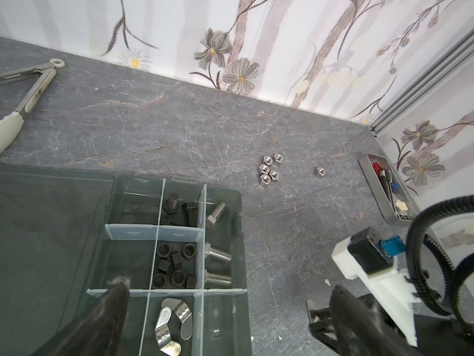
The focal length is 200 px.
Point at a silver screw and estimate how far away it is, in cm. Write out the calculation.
Location: (210, 251)
Opposite edges: (204, 250), (231, 255)
Size in the image = sqrt((231 - 204)**2 + (255 - 250)**2) = 27 px
Real size ~ 4.5 cm
Depth = focal length * real size / size in the image = 200 * 4.5 / 27 = 33.3 cm
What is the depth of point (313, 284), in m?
0.369
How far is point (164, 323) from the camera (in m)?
0.255
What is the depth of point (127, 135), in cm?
39.8
